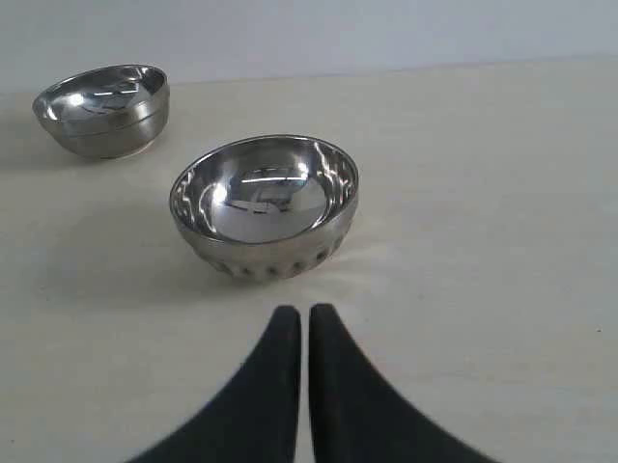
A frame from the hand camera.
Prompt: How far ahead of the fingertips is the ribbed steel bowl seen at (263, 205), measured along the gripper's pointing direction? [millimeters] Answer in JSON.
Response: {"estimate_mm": 242}

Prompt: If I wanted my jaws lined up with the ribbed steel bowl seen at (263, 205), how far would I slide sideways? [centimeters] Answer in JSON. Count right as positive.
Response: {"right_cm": -3.1}

